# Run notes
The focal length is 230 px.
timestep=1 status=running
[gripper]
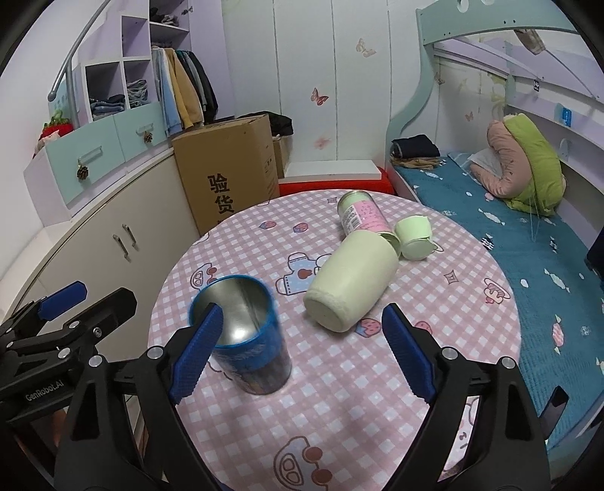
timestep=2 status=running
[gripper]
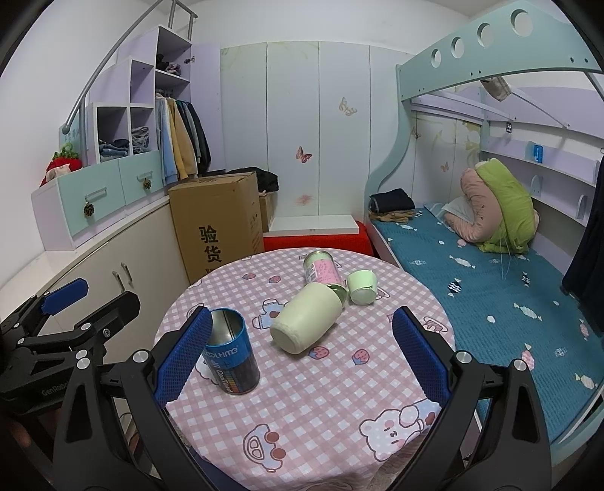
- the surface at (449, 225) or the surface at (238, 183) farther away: the surface at (449, 225)
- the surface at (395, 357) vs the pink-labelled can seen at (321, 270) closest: the surface at (395, 357)
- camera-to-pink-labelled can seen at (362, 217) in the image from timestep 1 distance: 32.5 centimetres
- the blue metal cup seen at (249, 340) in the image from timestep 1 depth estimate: 14.1 centimetres
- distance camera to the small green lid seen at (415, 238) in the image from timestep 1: 30.7 centimetres
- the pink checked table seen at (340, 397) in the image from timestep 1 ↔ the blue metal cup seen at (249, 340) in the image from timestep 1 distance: 12.7 centimetres
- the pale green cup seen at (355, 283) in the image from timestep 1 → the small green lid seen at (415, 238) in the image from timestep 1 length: 14.1 centimetres
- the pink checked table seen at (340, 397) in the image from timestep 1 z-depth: 19.4 centimetres
